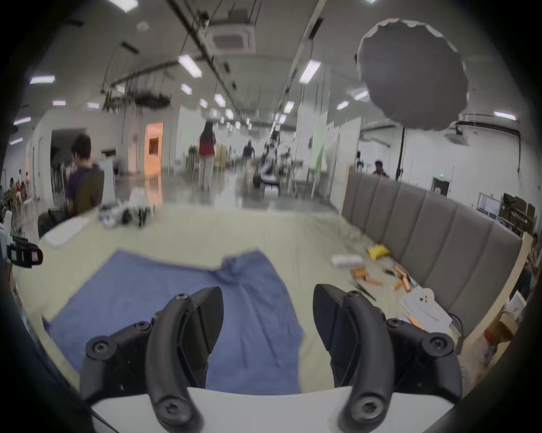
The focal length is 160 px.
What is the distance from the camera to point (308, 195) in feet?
13.411

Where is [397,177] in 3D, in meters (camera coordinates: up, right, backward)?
(0.350, 1.125, -1.119)

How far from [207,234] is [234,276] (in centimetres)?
32.1

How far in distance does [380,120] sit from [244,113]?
21.990 feet

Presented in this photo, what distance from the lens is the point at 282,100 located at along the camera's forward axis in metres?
6.070

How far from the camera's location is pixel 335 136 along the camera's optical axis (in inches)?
126.43

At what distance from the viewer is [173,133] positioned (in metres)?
5.461

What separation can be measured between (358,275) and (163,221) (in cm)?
96.4

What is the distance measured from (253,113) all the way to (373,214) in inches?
297.80

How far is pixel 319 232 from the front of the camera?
84.2cm

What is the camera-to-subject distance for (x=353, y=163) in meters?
2.367

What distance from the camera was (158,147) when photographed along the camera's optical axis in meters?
5.494

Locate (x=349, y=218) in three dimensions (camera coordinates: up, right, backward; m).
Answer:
(-0.012, 0.544, -1.023)

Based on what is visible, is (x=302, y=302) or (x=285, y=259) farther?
(x=285, y=259)

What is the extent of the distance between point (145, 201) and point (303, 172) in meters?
4.820

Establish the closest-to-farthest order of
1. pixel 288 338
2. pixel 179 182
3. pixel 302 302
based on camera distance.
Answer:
pixel 288 338
pixel 302 302
pixel 179 182

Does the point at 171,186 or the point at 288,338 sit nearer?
the point at 288,338

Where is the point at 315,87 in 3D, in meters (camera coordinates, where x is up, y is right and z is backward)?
(4.949, 1.706, -4.675)

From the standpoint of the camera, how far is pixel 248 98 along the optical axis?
6095mm

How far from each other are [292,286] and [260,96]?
8114 mm

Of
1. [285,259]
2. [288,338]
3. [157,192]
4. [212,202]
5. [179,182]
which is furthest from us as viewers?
[179,182]

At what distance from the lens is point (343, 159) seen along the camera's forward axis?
9.096 feet

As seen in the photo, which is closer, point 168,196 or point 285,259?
point 285,259
